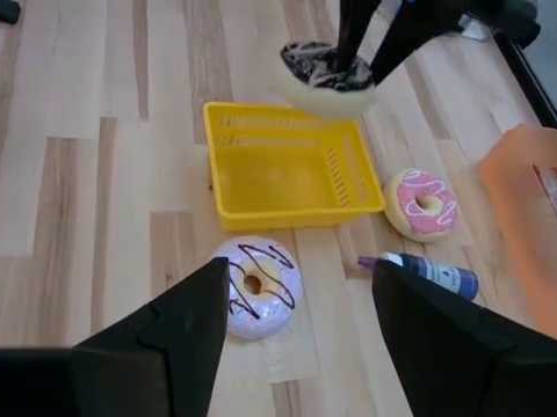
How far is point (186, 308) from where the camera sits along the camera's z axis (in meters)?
0.072

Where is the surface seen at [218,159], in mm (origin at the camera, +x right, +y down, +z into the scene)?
(-60, -49, 377)

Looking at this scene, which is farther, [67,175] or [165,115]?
[165,115]

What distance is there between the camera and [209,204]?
35.2 cm

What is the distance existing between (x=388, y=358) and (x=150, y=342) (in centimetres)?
32.5

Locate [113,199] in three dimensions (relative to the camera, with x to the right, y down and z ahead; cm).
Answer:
(-14.5, -0.8, 32.4)

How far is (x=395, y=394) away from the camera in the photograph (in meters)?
0.327

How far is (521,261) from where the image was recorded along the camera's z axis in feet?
1.427

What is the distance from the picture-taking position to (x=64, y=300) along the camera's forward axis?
27.7 cm

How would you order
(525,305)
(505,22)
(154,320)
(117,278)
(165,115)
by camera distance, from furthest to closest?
(525,305) > (165,115) > (117,278) > (505,22) > (154,320)

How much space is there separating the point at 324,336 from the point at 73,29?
15.95 inches

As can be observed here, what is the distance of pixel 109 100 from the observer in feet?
1.210

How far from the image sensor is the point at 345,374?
0.321 m

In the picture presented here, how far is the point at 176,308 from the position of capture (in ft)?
0.237

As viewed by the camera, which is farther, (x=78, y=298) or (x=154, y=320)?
(x=78, y=298)

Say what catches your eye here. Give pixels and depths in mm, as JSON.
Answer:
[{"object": "lilac donut", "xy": [257, 284], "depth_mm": 315}]

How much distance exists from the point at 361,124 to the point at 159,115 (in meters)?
0.240

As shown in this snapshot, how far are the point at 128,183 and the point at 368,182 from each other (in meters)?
0.221
